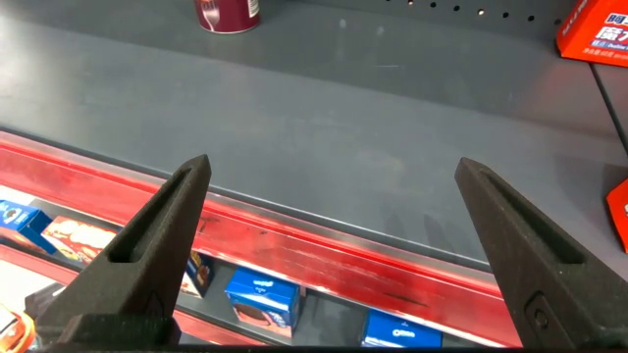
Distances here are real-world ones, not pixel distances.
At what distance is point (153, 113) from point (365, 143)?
0.167 m

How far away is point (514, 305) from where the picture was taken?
0.089 metres

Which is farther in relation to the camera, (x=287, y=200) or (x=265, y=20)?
(x=265, y=20)

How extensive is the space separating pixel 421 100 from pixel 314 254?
152 mm

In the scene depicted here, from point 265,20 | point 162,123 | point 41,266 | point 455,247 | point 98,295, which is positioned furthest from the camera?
point 41,266

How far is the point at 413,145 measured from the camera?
227mm

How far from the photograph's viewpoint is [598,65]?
0.976 ft

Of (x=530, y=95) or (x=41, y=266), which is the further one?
(x=41, y=266)

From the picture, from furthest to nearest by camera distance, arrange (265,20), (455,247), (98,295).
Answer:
(265,20) → (455,247) → (98,295)

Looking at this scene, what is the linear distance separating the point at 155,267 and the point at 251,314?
43.2cm

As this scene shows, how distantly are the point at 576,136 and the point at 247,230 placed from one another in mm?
241

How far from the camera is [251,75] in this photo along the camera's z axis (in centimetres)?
28.4

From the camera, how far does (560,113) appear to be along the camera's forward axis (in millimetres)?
248

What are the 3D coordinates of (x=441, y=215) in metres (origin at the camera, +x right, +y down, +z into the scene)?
(0.076, 0.023, 0.191)

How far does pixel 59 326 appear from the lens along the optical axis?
0.198ft

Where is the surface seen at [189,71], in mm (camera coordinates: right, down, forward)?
(-109, -94, 289)

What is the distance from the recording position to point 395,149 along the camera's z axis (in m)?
0.226

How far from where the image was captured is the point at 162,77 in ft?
0.928

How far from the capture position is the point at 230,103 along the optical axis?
0.855 feet

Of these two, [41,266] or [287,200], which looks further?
[41,266]

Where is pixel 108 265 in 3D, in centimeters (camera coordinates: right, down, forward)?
(-4.6, 2.0, 7.4)

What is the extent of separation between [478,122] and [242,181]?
0.584 ft

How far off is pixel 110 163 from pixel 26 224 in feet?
1.647
